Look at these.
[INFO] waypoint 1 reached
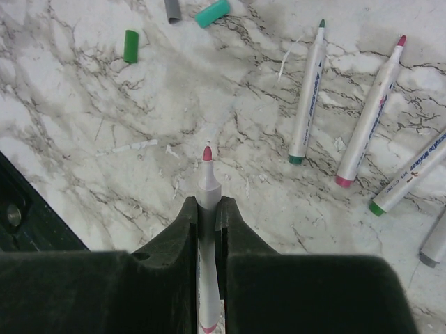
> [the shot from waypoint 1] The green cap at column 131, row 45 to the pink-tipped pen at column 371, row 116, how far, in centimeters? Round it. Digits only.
23
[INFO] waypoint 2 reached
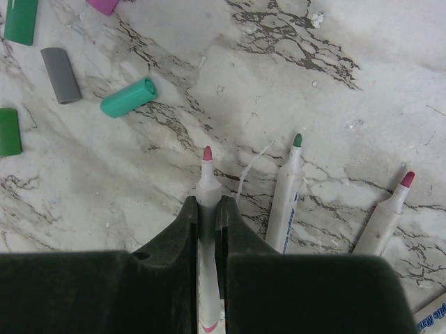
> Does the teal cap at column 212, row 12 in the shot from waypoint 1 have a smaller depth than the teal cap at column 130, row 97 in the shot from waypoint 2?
no
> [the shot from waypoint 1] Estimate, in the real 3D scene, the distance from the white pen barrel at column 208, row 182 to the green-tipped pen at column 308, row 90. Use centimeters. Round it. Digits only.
13
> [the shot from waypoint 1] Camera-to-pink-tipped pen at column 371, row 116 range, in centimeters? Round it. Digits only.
20
